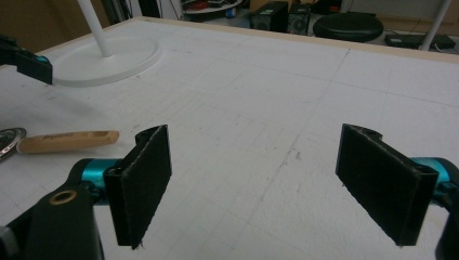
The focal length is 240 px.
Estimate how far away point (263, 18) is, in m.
1.67
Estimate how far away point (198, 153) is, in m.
0.25
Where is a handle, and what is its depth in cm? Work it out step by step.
Location: (63, 142)
Endpoints: (66, 132), (68, 149)
Span in the image = sqrt((68 - 66)^2 + (149 - 132)^2) = 17 px
Actual span: about 1.9 cm
Depth = focal length * actual span / span in the image = 240 * 1.9 / 17 = 26.8 cm
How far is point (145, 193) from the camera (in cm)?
7.8
